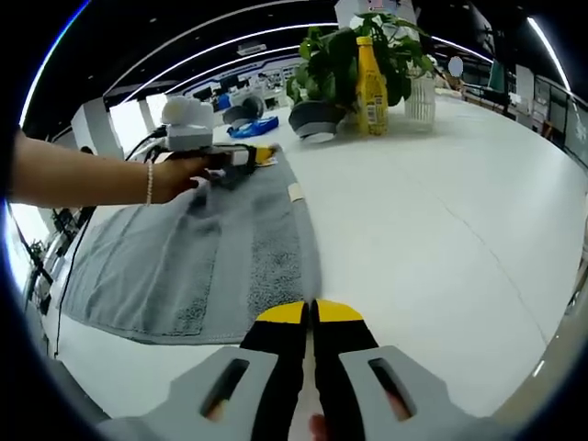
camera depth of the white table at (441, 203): 18 centimeters
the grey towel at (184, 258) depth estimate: 18 centimeters
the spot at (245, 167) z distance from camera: 30 centimeters
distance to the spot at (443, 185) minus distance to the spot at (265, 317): 11 centimeters
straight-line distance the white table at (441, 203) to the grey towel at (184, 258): 29 centimeters
